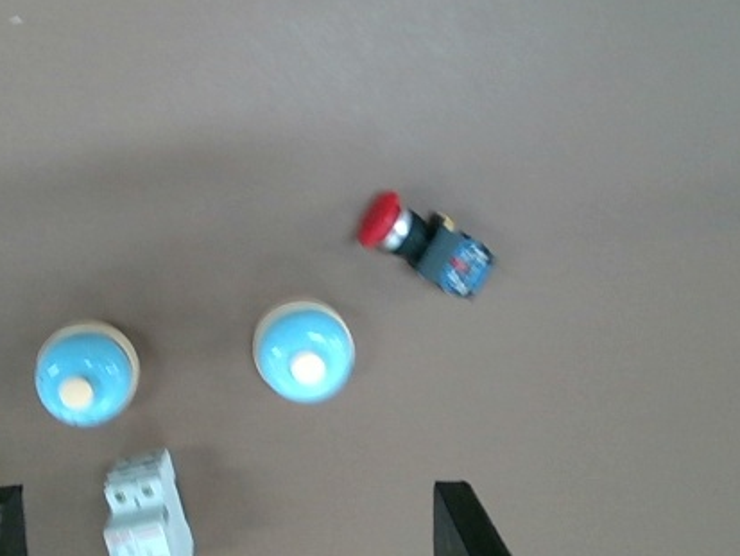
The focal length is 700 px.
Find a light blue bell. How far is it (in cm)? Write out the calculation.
Position in the image: (303, 347)
Opposite edges: (294, 301), (313, 400)
Size in the image = √((313 - 294)² + (400 - 301)²) = 101 px
True size ≈ 6.2 cm
Distance from the camera = focal length · true size / size in the image = 700 · 6.2 / 101 = 43.0 cm
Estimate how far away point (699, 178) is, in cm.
43.9
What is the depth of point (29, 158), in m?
0.429
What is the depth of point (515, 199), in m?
0.440
